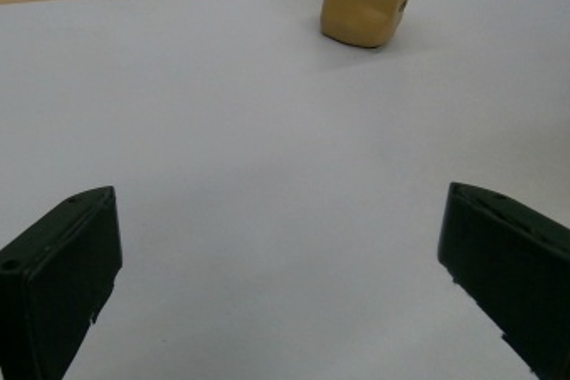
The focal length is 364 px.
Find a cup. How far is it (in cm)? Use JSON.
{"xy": [367, 12], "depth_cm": 28.8}
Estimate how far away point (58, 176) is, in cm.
19.5
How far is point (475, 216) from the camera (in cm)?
8.0
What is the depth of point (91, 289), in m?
0.08
